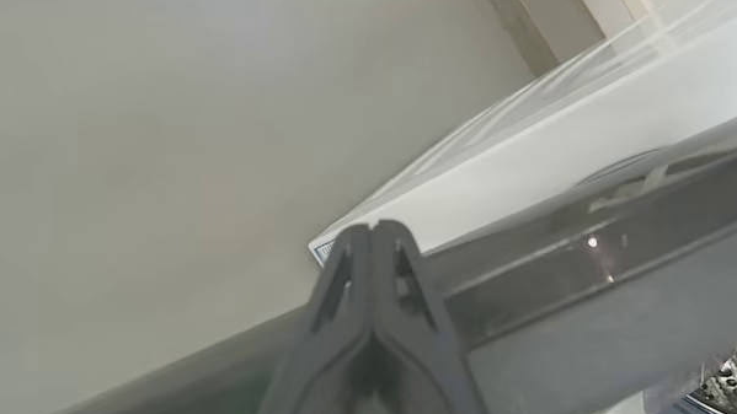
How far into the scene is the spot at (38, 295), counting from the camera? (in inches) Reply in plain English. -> From the viewpoint of this photo, the spot at (38, 295) is 23.4 in away.
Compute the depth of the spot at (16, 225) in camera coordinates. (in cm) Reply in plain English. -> Along the camera's viewing axis, the spot at (16, 225) is 59.6 cm out.
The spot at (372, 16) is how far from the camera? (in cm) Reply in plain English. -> Looking through the camera, the spot at (372, 16) is about 91.1 cm away.
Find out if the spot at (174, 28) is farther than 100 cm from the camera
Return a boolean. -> false
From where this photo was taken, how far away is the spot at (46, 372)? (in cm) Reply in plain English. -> Measured from the camera, the spot at (46, 372) is 58.5 cm away.
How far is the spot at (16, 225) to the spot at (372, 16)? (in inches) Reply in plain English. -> The spot at (16, 225) and the spot at (372, 16) are 22.2 in apart.
